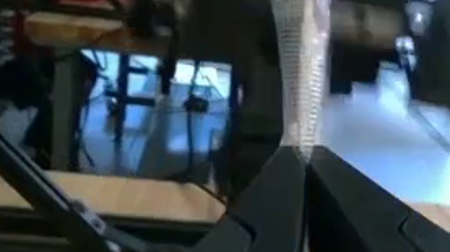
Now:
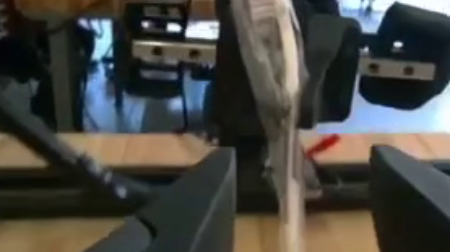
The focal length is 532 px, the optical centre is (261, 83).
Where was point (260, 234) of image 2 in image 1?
out of view
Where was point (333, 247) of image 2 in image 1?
out of view
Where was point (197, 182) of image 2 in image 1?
on the gripper
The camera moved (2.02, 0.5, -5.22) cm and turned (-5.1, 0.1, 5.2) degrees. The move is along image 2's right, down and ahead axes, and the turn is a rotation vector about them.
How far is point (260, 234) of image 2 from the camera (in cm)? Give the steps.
Match in image 1: out of view, so can't triangulate
Depth ≈ 52.3 cm
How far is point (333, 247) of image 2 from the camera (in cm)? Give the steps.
Match in image 1: out of view, so can't triangulate
Depth ≈ 51.0 cm
